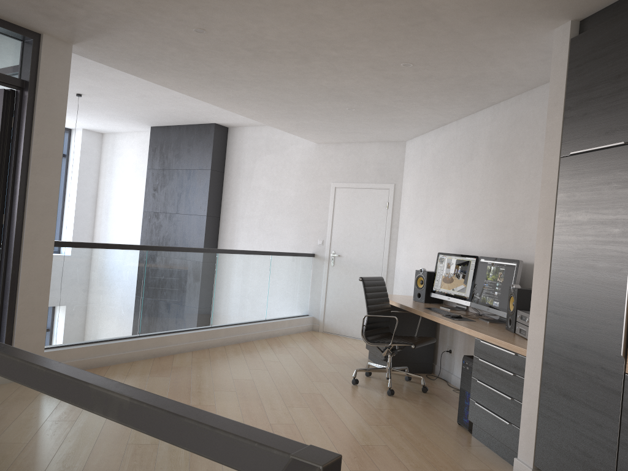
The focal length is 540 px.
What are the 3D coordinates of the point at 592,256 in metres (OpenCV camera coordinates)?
(1.44, 0.11, 2.82)

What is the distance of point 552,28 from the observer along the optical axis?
3.29 m

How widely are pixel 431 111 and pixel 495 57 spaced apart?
1.67 meters

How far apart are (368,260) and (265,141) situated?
2.58 metres

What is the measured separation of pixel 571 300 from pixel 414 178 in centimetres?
399

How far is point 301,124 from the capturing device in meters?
6.68

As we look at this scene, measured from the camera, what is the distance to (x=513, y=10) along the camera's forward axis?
309cm

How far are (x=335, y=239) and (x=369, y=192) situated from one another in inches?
32.5

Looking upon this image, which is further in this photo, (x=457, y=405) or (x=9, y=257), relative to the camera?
(x=457, y=405)

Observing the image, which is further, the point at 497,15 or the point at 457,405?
the point at 457,405

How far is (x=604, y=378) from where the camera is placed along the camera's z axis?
8.75 ft

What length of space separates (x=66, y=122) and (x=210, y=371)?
6.79m

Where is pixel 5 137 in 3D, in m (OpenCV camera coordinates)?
(-2.39, -0.76, 4.22)

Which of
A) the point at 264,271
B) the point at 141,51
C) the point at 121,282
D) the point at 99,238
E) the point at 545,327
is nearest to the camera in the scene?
the point at 545,327

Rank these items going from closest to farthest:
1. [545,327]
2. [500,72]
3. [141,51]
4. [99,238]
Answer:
[545,327]
[500,72]
[141,51]
[99,238]

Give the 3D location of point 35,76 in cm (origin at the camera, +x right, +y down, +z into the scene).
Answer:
(-215, -123, 421)

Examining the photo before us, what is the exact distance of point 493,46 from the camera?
366 cm

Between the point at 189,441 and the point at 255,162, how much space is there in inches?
309

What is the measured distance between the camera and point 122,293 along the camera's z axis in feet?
16.8

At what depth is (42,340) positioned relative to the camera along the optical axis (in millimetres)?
4378

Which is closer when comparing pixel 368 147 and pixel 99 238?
pixel 368 147

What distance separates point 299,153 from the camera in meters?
8.09

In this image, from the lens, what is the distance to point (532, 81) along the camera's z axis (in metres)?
4.31
